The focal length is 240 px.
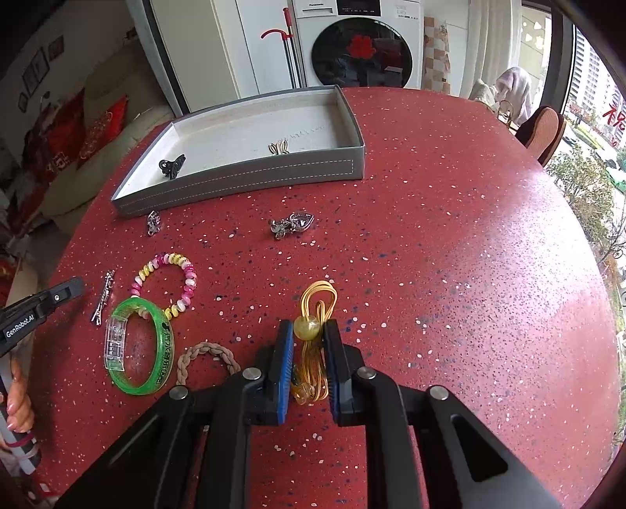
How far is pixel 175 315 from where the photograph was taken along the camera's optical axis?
0.159 meters

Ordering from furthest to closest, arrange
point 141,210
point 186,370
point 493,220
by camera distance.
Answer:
point 141,210
point 493,220
point 186,370

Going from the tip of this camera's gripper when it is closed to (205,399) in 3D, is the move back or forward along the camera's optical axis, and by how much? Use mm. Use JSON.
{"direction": "back", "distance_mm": 63}

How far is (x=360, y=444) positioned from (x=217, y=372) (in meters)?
0.100

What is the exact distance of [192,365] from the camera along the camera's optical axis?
0.472ft

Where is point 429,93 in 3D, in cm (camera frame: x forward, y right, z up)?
(34.1, 24.7, 34.8)

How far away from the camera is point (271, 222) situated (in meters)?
0.177

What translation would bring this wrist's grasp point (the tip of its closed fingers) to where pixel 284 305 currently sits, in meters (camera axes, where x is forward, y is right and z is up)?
(0.030, -0.016, 0.011)

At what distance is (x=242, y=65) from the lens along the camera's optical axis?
0.804 meters

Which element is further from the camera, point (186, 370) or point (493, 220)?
point (493, 220)

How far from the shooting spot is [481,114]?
0.959 feet

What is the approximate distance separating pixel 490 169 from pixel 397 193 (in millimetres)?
147

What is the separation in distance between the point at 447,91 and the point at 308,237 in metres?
1.403

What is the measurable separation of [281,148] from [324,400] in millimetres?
250

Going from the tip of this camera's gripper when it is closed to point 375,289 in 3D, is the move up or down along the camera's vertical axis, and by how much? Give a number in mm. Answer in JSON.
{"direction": "up", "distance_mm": 22}

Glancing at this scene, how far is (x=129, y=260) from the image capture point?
0.205 meters

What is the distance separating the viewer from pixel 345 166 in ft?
0.654

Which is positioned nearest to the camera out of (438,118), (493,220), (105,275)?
(493,220)

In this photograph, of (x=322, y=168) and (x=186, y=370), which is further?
(x=322, y=168)

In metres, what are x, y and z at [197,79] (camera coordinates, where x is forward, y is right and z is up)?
(0.719, -0.471, 0.812)

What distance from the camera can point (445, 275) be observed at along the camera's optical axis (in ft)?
0.503

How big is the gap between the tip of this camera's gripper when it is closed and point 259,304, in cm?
4.8

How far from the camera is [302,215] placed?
0.626 feet

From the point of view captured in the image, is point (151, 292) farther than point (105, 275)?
No

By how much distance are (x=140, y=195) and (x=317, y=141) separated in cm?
21.2

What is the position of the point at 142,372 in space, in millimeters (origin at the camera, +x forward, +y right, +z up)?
(142, -127, -81)

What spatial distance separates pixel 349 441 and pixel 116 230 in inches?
13.21
